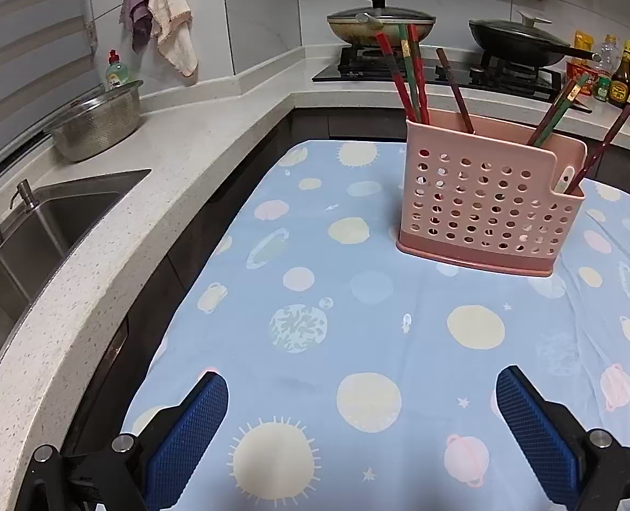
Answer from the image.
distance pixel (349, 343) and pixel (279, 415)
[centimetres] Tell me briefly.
approx 8.5 cm
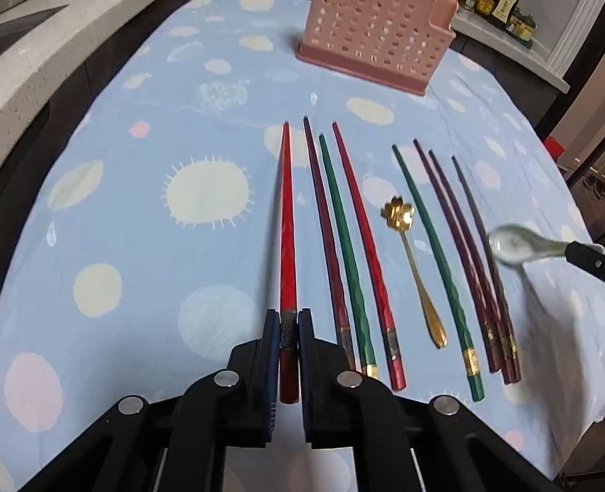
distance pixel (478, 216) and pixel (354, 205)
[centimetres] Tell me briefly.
approx 13.6 cm
